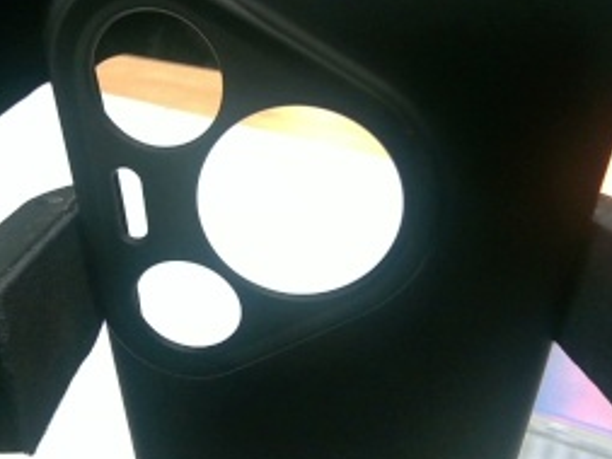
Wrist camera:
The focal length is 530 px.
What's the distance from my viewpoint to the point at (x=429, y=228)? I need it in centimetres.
Depth: 7.9 centimetres.

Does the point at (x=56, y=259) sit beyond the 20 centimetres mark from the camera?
No

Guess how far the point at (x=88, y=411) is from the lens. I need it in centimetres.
It's roughly 32.1 centimetres from the lens.

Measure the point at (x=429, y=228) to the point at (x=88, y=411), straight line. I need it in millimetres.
~309 millimetres

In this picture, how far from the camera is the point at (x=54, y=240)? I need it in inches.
Around 3.0 inches.

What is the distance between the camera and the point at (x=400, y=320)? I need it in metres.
About 0.086 metres from the camera.

